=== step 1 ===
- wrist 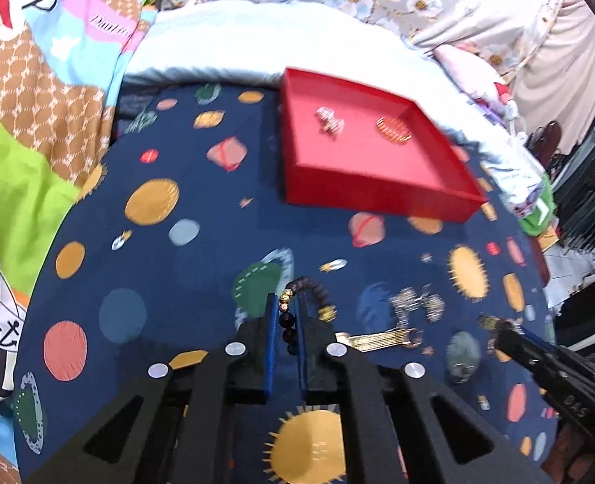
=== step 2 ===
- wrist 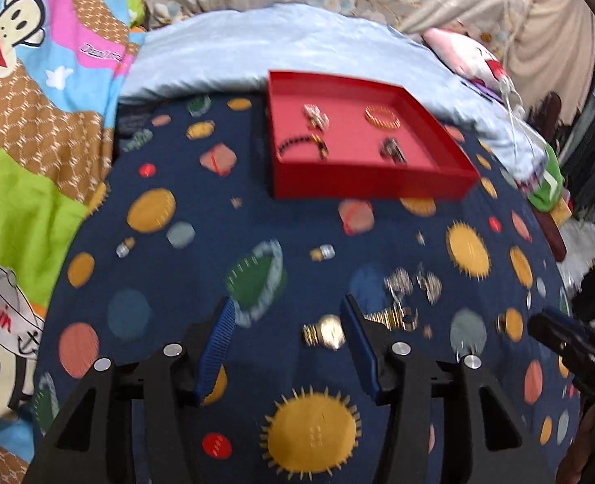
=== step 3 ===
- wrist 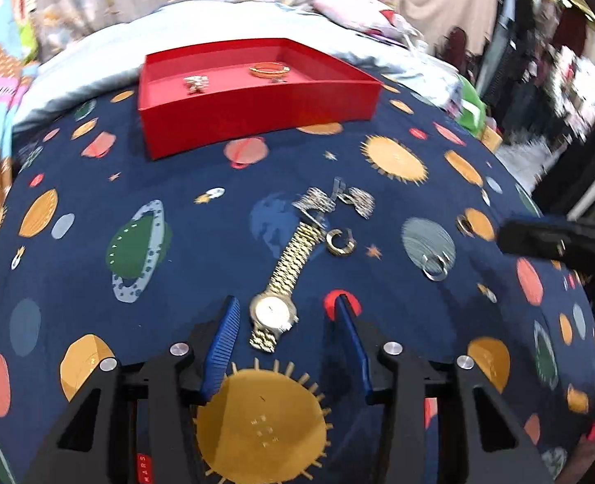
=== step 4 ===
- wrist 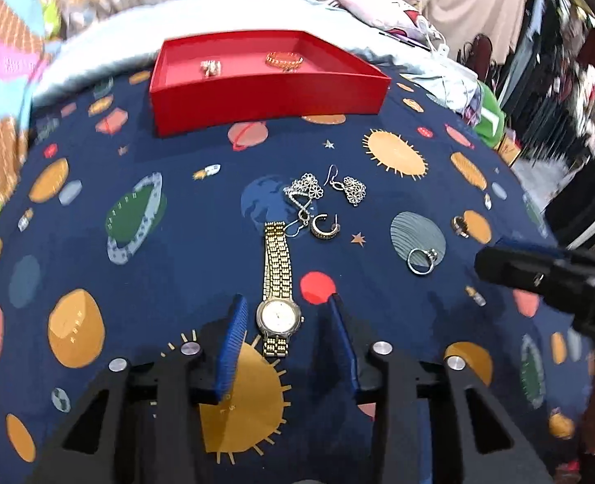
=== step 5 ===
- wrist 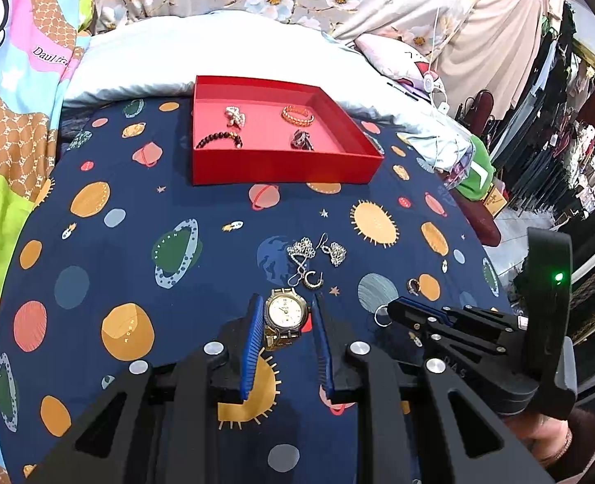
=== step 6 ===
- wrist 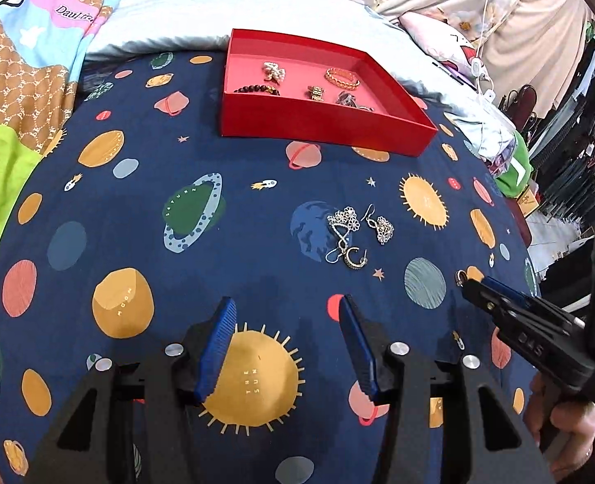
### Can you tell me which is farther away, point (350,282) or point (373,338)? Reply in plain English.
Point (350,282) lies farther out.

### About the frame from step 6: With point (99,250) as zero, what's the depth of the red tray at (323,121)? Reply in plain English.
The red tray at (323,121) is 8.1 cm farther back.

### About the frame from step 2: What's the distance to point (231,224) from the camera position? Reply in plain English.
Estimated at 22.0 cm.

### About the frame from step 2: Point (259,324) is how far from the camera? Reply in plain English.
Depth: 17.6 cm.

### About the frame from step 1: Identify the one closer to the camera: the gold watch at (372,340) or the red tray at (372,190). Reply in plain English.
The gold watch sits closer.

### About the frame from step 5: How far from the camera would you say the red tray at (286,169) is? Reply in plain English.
28.1 cm.

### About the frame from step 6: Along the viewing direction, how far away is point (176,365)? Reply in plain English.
Somewhere near 6.7 cm.

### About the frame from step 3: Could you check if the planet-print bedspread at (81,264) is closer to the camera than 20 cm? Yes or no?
yes

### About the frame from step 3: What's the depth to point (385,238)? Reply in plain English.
Looks like 16.6 cm.

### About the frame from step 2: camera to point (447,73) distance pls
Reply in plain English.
It's roughly 64.6 cm from the lens.

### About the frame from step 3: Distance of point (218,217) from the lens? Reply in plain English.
15.6 cm.

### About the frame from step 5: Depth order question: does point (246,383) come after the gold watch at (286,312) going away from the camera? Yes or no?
no

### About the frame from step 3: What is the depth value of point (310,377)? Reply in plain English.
The camera is 11.0 cm from point (310,377).

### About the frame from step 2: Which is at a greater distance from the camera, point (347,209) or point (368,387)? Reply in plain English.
Point (347,209) is further.

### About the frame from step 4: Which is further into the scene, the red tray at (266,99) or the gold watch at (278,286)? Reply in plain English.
The red tray sits farther back.

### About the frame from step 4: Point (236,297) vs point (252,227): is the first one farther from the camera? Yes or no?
no

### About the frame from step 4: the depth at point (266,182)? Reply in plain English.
17.3 cm.

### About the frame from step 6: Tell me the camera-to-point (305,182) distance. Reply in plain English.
Roughly 21.4 cm.

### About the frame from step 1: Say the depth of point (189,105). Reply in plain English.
The camera is 29.3 cm from point (189,105).

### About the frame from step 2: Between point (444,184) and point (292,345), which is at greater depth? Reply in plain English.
Farther: point (444,184)

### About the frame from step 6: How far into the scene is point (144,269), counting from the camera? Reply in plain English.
It's 14.5 cm away.

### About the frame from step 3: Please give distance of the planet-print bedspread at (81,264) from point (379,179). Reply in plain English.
Estimated: 23.4 cm.

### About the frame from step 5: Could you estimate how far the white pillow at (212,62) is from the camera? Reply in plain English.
I'd say 41.8 cm.

